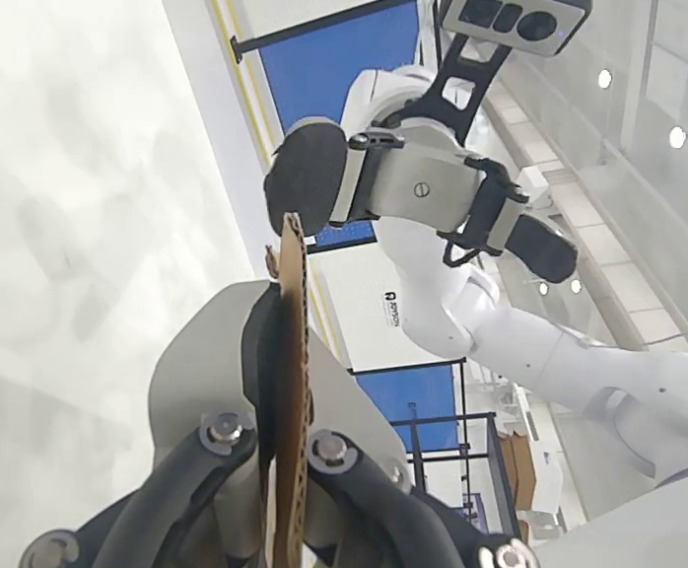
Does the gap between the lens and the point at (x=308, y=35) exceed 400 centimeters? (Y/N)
N
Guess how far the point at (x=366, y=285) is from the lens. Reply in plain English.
The camera is 380 centimeters from the point at (x=366, y=285).
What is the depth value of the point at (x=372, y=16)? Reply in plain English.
The camera is 272 centimeters from the point at (x=372, y=16).
